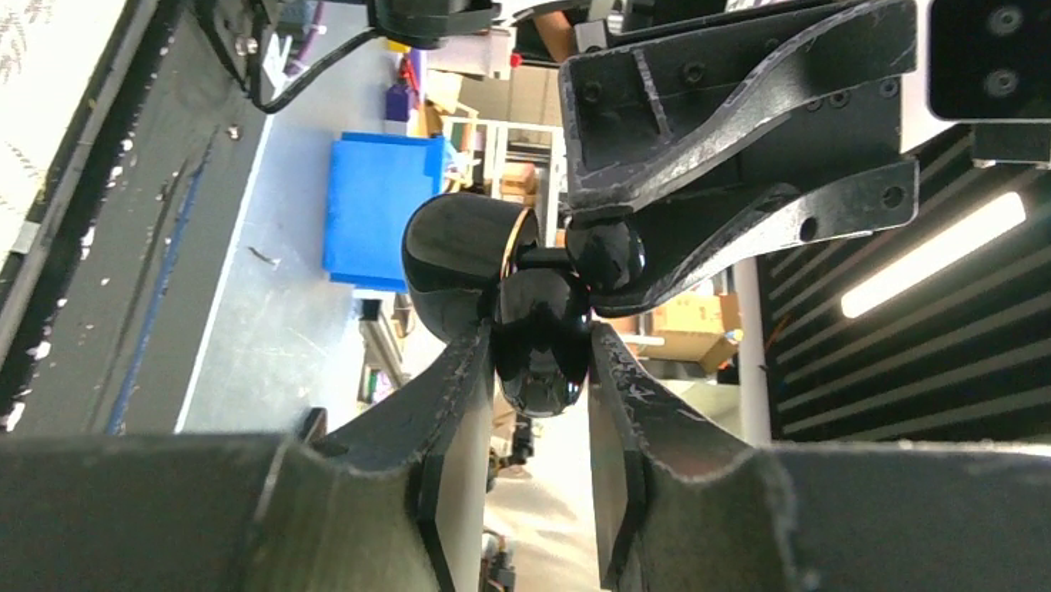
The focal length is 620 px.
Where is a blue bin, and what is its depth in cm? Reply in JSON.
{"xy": [387, 167], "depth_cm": 59.9}
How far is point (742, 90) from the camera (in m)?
0.148
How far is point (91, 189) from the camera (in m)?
0.268
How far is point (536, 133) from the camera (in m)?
4.500
